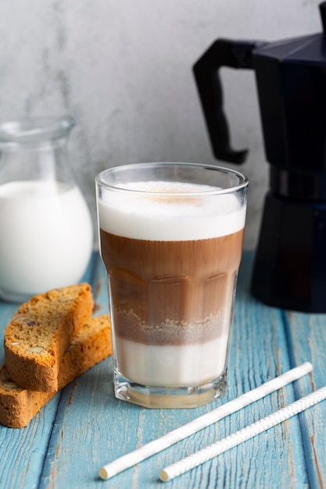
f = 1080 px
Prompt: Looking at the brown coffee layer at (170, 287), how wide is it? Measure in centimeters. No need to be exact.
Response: around 7 cm

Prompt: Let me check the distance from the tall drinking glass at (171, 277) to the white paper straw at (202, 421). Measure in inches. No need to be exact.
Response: around 3 in

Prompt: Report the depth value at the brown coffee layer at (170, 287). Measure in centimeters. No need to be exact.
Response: around 58 cm

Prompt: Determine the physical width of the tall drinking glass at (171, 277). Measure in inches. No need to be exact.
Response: around 3 in

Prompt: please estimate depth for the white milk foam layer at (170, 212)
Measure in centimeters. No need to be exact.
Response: around 57 cm

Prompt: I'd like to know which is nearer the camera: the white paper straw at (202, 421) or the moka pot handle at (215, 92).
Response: the white paper straw

